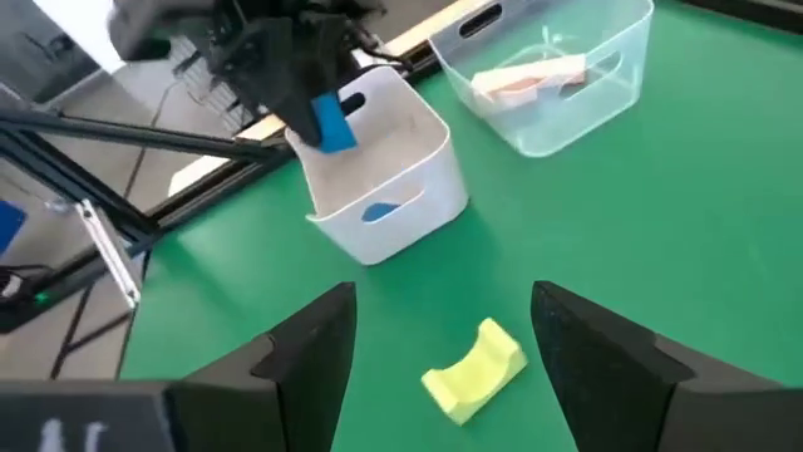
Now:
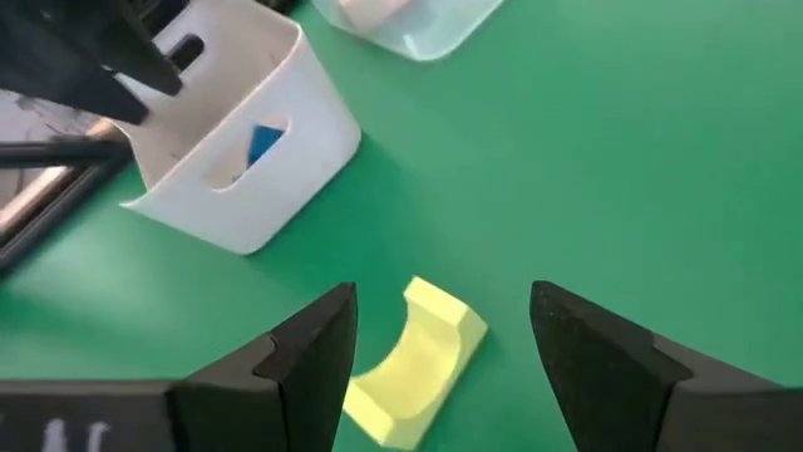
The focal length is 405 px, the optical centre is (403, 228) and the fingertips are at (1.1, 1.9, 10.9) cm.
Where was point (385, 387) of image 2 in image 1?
[454, 380]
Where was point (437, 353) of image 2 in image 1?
[491, 368]
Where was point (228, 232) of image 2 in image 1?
[361, 249]
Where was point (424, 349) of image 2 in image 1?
[484, 363]
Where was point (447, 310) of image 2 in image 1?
[504, 345]
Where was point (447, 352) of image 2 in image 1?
[498, 369]
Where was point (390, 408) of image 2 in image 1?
[455, 394]
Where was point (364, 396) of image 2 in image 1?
[440, 382]
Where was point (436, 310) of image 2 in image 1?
[497, 343]
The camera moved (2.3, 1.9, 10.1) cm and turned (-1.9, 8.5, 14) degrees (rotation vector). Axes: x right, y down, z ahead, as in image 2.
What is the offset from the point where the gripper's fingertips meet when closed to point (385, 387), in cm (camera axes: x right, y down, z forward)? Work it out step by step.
Match in image 1: (454, 380)
Lens distortion: small
Without the rotation = (454, 380) rotated by (1.9, -8.5, -14) degrees = (427, 354)
Shift in x = 427 - 385 = 42 px
Pixels from centre = 427 - 403 = 24 px
Depth = (focal length * move right - pixels from centre * move ahead) / shift = (405 * 2.3 - 24 * 10.1) / 42 = (931.5 - 242.4) / 42 = 689.1 / 42 = 16.4 cm
Right of the camera = (x - centre x) * depth / focal length = (385 - 403) * 16.4 / 405 = -0.7 cm
Down from the camera = (y - centre y) * depth / focal length = (387 - 228) * 16.4 / 405 = 6.4 cm
Offset = (right, down, depth) - fingertips = (-0.7, 6.4, 16.4) - (1.1, 1.9, 10.9) = (-1.8, 4.5, 5.5) cm
Between the fingers? no
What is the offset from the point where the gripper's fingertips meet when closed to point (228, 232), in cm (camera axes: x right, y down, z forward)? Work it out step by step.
Match in image 1: (361, 249)
Lens distortion: small
Without the rotation = (361, 249) rotated by (1.9, -8.5, -14) degrees = (305, 253)
Shift in x = 305 - 228 = 77 px
Pixels from centre = 305 - 403 = -98 px
Depth = (focal length * move right - pixels from centre * move ahead) / shift = (405 * 2.3 - (-98) * 10.1) / 77 = (931.5 - (-989.8)) / 77 = 1921.3 / 77 = 25.0 cm
Right of the camera = (x - centre x) * depth / focal length = (228 - 403) * 25.0 / 405 = -10.8 cm
Down from the camera = (y - centre y) * depth / focal length = (232 - 228) * 25.0 / 405 = 0.2 cm
Offset = (right, down, depth) - fingertips = (-10.8, 0.2, 25.0) - (1.1, 1.9, 10.9) = (-11.9, -1.7, 14.1) cm
Between the fingers? no
